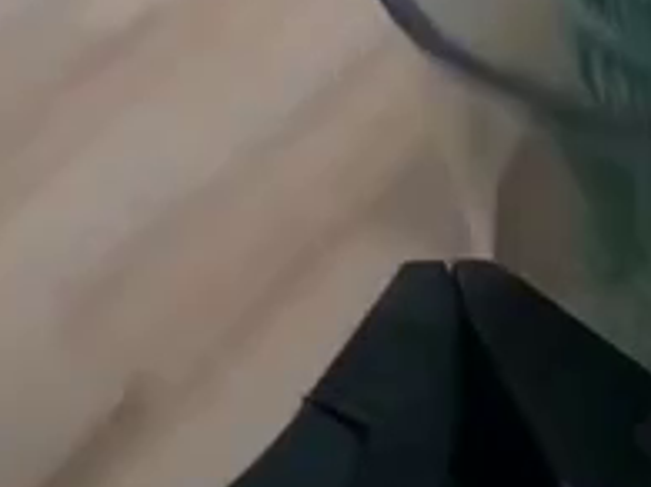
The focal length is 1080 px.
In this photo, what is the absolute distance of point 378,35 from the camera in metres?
0.25

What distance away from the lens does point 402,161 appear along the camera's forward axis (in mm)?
226

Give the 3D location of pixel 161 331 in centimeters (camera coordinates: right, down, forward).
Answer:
(-3.1, 1.6, 21.0)

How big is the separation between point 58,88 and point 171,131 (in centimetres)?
3.9

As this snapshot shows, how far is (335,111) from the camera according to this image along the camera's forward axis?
240 millimetres

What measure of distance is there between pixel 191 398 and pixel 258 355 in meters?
0.01

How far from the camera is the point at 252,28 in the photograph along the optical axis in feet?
0.87

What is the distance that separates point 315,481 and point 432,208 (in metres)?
0.15

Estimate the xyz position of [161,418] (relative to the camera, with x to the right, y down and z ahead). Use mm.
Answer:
(-29, 31, 198)

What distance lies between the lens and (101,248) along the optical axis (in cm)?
22.8

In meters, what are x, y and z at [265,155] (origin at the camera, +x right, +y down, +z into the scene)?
(-0.013, -0.020, 0.235)

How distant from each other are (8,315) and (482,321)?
0.15 m

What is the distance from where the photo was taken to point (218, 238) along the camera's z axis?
223 millimetres

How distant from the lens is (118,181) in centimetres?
24.0

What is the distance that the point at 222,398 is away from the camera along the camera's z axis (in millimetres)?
198

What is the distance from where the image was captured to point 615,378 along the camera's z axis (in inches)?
3.08

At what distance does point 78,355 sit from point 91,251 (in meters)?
0.03

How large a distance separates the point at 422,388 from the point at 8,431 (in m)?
0.14
